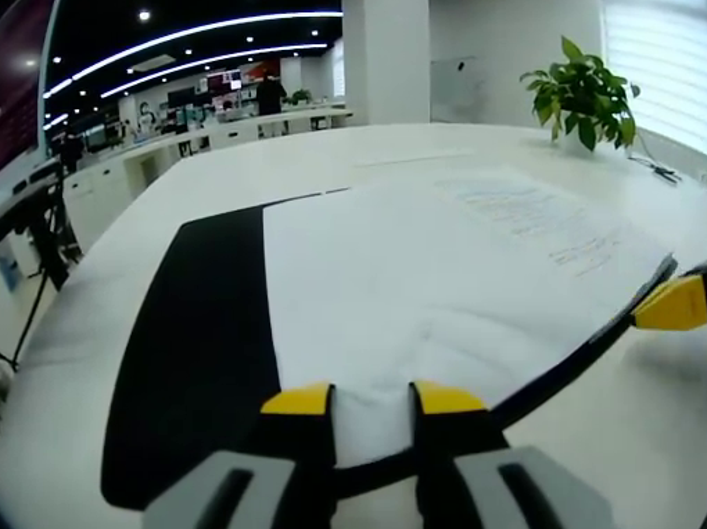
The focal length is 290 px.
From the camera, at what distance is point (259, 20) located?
11.068ft

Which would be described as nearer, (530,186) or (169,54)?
(530,186)

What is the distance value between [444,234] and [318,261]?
10.3 cm

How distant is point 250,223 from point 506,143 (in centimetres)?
73.1

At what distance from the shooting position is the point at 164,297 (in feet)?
0.636

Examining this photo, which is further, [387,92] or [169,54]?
[169,54]

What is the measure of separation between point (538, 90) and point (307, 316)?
99.0 cm

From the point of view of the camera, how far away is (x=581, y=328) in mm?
125

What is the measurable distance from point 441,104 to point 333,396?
12.721ft

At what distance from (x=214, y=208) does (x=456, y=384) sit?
0.350 m

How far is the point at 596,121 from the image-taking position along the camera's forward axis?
0.522 metres

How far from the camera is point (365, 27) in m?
2.040

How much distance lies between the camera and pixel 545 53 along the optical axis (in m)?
1.697

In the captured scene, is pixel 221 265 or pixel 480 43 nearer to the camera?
pixel 221 265

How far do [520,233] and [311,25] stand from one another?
6.791 m

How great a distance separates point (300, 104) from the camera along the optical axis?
15.274ft

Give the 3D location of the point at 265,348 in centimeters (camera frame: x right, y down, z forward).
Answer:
(-4.8, 4.6, 15.0)

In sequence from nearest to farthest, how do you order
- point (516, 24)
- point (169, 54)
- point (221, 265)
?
point (221, 265) < point (516, 24) < point (169, 54)

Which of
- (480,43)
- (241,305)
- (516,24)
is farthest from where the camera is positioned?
(480,43)

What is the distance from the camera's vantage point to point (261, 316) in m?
0.172

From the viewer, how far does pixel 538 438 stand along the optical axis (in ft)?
0.293

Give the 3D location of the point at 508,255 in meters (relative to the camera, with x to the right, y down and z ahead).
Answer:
(0.114, -0.006, 0.194)

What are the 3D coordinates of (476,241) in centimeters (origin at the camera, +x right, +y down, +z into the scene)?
(9.6, -1.8, 21.4)
